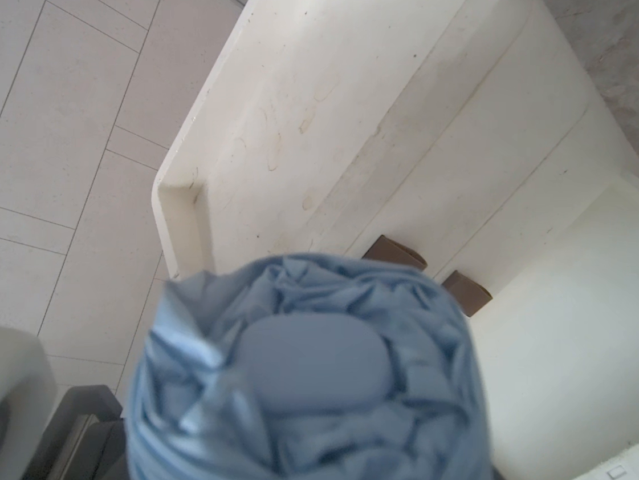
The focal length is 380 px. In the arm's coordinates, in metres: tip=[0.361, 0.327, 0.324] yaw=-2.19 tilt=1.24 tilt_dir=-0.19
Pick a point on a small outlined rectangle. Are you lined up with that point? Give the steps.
Small outlined rectangle: at (617, 471)
Spot straight below the gripper: (613, 453)
Offset right in the picture: about -0.002 m
Offset up in the picture: about -0.008 m
Picture right, in the arm's axes = (cos(yaw), sin(yaw)) = (cos(-2.19), sin(-2.19)) = (-0.580, -0.814)
Picture up, in the arm's axes = (-sin(yaw), cos(yaw)) = (0.814, -0.580)
Move = offset right * picture right + offset up * picture up = -0.002 * (-0.580, -0.814) + (-0.008) * (0.814, -0.580) = (-0.005, 0.006) m
Goal = tip + move = (0.361, 0.327) + (-0.005, 0.006) = (0.356, 0.333) m
Length of the move = sqrt((-0.005)^2 + 0.006^2) = 0.008 m
Lined up (within 0.02 m)? 0.008 < 0.02, so yes
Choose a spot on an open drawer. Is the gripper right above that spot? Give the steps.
Open drawer: at (629, 307)
Spot straight below the gripper: (613, 453)
Offset right in the picture: about 0.021 m
Offset up in the picture: about 0.090 m
Picture right, in the arm's axes = (cos(yaw), sin(yaw)) = (cos(-2.19), sin(-2.19)) = (-0.580, -0.814)
Picture up, in the arm's axes = (-sin(yaw), cos(yaw)) = (0.814, -0.580)
Move = offset right * picture right + offset up * picture up = 0.021 * (-0.580, -0.814) + 0.090 * (0.814, -0.580) = (0.061, -0.069) m
Goal = tip + move = (0.361, 0.327) + (0.061, -0.069) = (0.422, 0.258) m
Length of the move = sqrt(0.061^2 + (-0.069)^2) = 0.092 m
Lined up (within 0.02 m)? 0.092 >= 0.02, so no
